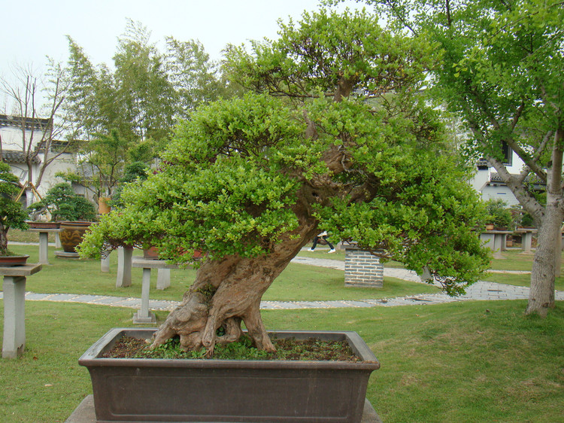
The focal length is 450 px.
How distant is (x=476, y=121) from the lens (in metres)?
6.09

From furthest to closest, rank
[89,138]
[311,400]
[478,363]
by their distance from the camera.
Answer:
[89,138], [478,363], [311,400]

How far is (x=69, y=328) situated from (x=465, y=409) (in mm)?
4864

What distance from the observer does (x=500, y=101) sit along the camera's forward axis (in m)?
5.65

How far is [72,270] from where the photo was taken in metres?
11.3

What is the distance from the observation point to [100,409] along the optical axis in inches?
104

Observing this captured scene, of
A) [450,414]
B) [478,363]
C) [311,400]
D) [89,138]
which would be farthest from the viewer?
[89,138]

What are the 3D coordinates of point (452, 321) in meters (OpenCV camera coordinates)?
(2.27, 1.47, 5.98)

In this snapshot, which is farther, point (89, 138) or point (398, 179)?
point (89, 138)

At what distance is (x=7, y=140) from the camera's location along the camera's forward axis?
2381cm

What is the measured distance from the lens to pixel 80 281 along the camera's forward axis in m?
9.82

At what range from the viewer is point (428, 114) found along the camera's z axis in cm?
322

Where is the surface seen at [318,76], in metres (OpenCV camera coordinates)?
(0.28, -1.02, 3.41)

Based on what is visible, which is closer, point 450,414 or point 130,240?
point 130,240

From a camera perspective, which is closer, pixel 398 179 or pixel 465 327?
pixel 398 179

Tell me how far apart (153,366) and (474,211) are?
2148 mm

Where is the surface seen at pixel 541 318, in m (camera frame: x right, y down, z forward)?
(3.17, 1.30, 5.47)

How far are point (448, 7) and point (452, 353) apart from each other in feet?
15.7

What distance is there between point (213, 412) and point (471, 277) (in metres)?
1.80

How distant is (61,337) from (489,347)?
5069 mm

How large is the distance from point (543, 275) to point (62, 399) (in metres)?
5.50

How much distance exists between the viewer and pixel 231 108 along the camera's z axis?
2723 millimetres

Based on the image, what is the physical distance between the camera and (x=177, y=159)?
3023 mm
